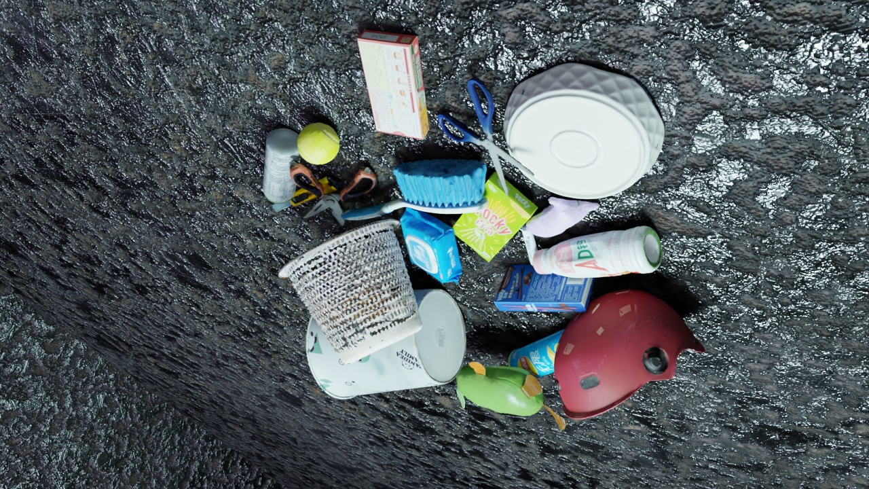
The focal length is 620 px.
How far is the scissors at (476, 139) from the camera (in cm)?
83.9
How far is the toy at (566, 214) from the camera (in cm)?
92.8
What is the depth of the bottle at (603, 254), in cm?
95.1
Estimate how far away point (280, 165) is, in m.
1.04
